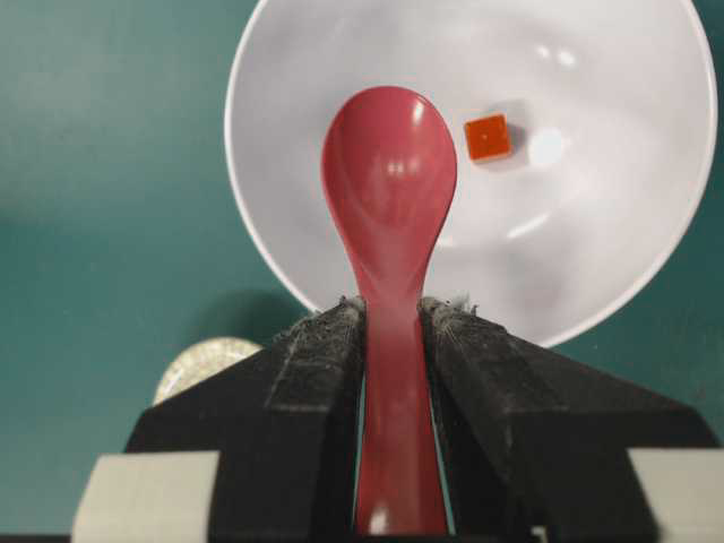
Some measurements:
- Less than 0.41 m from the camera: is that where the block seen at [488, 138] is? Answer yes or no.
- yes
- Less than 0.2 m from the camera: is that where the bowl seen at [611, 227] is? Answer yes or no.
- no
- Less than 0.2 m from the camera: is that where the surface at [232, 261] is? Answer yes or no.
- no
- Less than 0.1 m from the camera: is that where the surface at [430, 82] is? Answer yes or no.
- no
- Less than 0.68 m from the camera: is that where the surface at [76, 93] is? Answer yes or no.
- yes
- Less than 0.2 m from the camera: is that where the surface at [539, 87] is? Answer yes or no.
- no
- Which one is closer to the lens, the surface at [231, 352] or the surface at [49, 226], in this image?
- the surface at [231, 352]
